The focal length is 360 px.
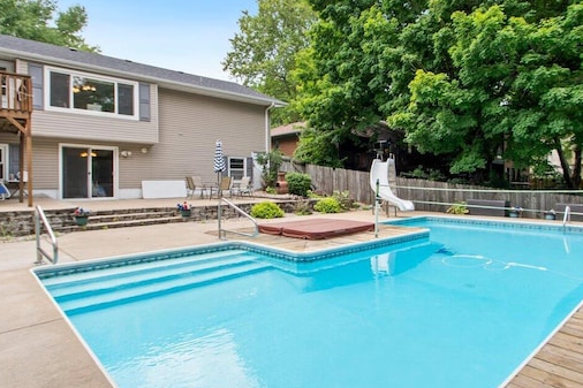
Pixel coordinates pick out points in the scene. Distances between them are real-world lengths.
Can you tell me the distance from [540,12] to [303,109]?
10.0 m

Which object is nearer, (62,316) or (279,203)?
(62,316)

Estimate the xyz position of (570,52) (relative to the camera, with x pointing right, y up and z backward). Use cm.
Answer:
(816, 414, -981)

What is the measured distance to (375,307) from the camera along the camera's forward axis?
4.96 m

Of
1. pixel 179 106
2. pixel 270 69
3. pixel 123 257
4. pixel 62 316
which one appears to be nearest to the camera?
pixel 62 316

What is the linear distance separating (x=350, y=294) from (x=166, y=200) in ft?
31.9

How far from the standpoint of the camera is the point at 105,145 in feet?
43.6

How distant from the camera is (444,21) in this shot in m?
12.7

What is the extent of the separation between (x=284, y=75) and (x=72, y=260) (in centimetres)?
2398

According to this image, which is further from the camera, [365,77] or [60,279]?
[365,77]

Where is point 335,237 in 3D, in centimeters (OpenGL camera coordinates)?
(103, -99, -823)

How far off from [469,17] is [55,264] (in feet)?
40.3

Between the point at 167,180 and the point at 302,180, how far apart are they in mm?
5330

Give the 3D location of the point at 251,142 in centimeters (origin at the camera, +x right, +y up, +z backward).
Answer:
(-179, 242, -1699)

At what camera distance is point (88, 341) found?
162 inches

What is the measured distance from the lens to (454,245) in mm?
8721

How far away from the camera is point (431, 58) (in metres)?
13.5

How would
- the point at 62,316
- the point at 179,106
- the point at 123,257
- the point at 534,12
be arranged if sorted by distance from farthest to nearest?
1. the point at 179,106
2. the point at 534,12
3. the point at 123,257
4. the point at 62,316

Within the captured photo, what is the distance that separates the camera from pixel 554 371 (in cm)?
246

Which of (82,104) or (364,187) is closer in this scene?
(82,104)

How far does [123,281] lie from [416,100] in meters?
10.4

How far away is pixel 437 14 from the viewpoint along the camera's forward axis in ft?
40.7

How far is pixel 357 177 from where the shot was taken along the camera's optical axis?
15413mm
